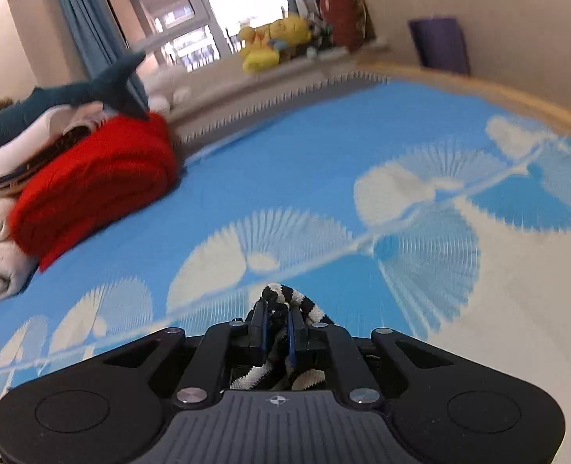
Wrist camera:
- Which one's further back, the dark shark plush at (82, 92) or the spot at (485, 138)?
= dark shark plush at (82, 92)
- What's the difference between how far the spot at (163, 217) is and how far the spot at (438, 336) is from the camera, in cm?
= 40.5
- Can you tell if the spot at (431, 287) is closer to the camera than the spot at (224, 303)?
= yes
